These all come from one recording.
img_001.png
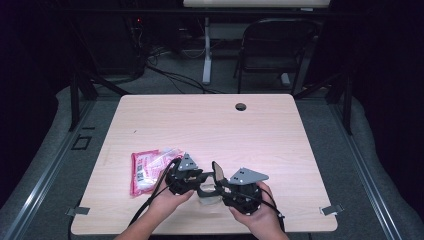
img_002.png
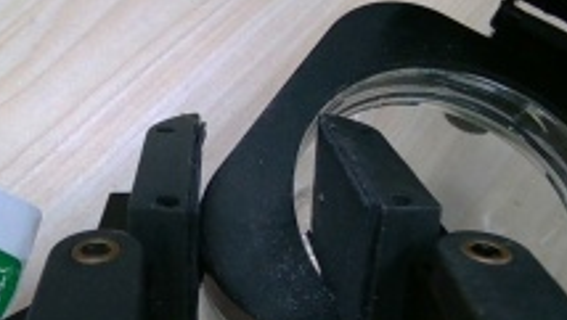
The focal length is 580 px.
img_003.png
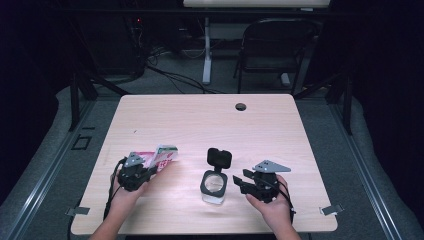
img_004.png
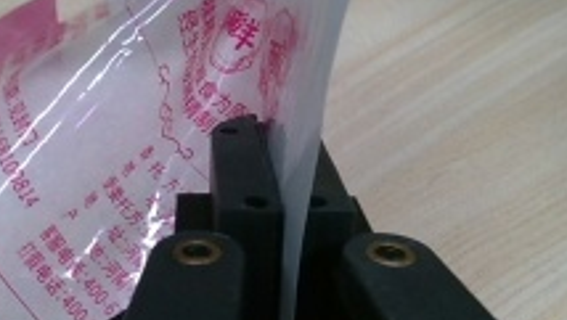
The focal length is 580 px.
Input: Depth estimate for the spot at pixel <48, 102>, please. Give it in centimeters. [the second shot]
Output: 19.1 centimetres
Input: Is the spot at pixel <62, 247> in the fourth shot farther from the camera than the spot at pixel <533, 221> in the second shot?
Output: no
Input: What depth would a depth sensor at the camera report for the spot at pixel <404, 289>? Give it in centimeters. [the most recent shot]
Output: 7.0 centimetres
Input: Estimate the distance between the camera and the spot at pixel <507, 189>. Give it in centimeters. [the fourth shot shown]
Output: 17.9 centimetres
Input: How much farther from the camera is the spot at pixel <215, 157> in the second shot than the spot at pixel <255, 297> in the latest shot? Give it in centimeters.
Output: 10.6 centimetres
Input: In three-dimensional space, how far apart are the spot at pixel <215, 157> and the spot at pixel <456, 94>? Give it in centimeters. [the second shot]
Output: 8.3 centimetres
